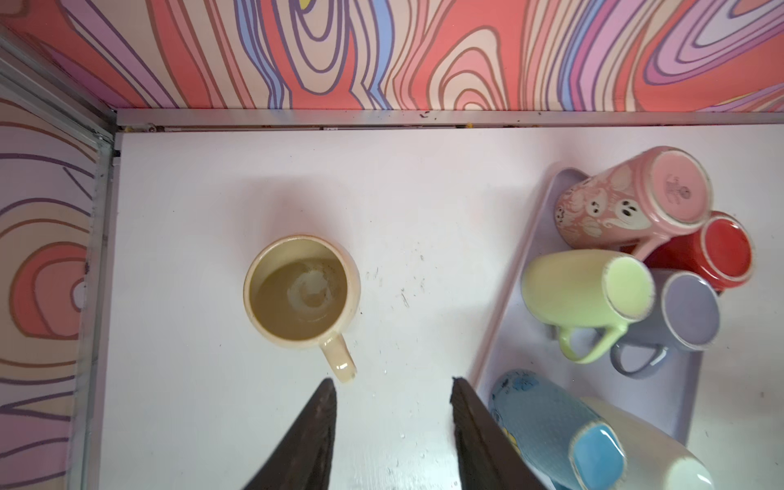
Question: For 'the gripper does not have the beige mug on its ___ side' to be inaccurate in the camera view, which word goes in the blank, right or left?
Answer: Left.

Question: If the photo is trimmed a little at a time from the bottom, which of the beige mug or the handle gets cut off first?
Answer: The handle.

